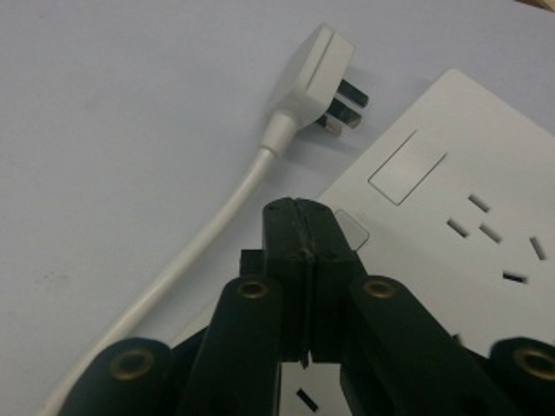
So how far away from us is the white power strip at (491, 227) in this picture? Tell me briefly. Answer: Looks like 129 mm.
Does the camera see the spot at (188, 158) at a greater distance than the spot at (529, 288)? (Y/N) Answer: Y.
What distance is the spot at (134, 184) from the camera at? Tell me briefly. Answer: Roughly 160 mm.
